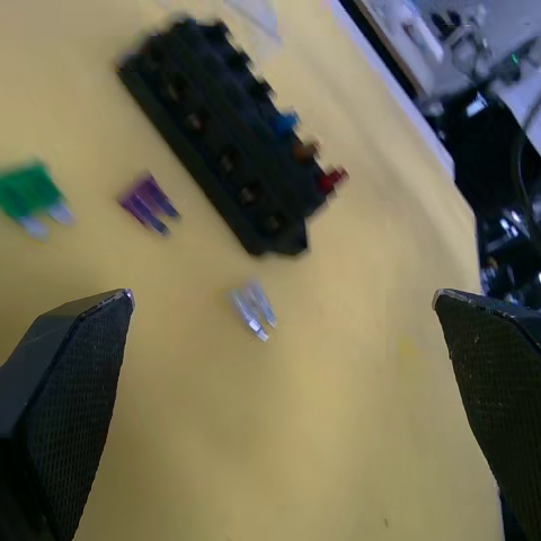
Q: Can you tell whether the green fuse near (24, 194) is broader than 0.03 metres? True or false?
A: False
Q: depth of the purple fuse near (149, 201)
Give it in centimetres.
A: 15.2
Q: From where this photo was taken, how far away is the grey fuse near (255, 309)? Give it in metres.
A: 0.163
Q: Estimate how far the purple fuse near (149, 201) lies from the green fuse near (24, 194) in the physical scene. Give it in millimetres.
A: 44
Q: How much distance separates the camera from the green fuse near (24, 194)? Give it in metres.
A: 0.117
